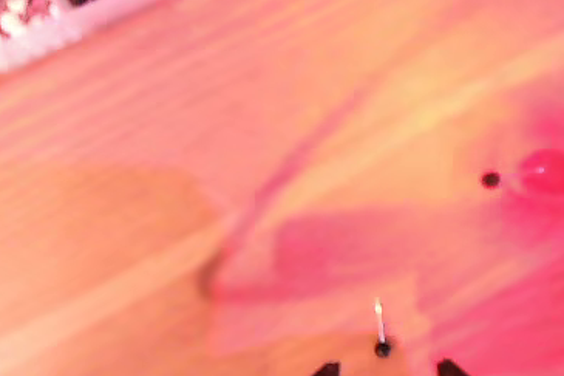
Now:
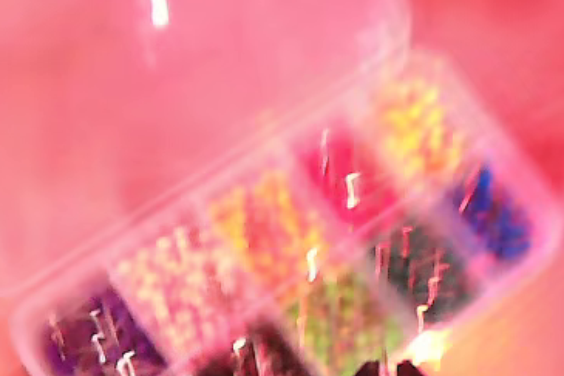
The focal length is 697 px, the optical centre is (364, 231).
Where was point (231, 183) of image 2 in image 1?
out of view
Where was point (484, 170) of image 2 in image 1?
out of view
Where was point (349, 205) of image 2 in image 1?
out of view
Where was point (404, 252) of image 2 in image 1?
out of view
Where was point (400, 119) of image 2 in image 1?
out of view
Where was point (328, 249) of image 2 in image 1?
out of view
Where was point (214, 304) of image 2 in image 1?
out of view
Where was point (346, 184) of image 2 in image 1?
out of view
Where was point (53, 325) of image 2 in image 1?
out of view
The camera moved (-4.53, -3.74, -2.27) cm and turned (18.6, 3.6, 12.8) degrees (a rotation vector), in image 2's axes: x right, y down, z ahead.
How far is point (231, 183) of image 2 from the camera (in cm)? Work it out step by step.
Match in image 1: out of view, so can't triangulate
Estimated depth ≈ 19.0 cm
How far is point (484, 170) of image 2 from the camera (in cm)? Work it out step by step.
Match in image 1: out of view, so can't triangulate
Estimated depth ≈ 19.4 cm
